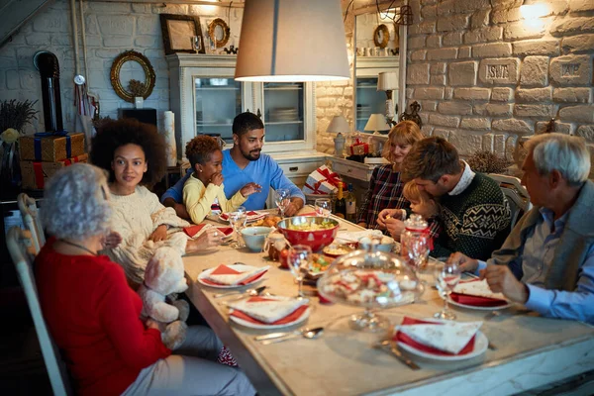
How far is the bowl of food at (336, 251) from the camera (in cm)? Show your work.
Opposite edges: (324, 255), (352, 244)
Real span across the line of sight ≈ 12.3 cm
Span in the image = √((352 - 324)² + (255 - 244)²) = 30 px
Focal length ≈ 550 px
Distance = focal length × real span / span in the image = 550 × 12.3 / 30 = 225.5 cm
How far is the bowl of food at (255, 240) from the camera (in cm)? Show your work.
Opposite edges: (241, 230), (272, 230)
Real span across the line of sight ≈ 13.2 cm
Span in the image = 272 - 241 = 31 px
Distance = focal length × real span / span in the image = 550 × 13.2 / 31 = 234.2 cm
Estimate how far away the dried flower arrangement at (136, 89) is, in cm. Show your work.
Opposite edges: (127, 88), (146, 88)
Real span across the line of sight ≈ 17.5 cm
Span in the image = 146 - 127 = 19 px
Distance = focal length × real span / span in the image = 550 × 17.5 / 19 = 506.6 cm
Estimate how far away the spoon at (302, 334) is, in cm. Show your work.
Opposite edges: (262, 344), (324, 329)
Real span across the line of sight ≈ 17.4 cm
Span in the image = √((324 - 262)² + (344 - 329)²) = 64 px
Distance = focal length × real span / span in the image = 550 × 17.4 / 64 = 149.5 cm
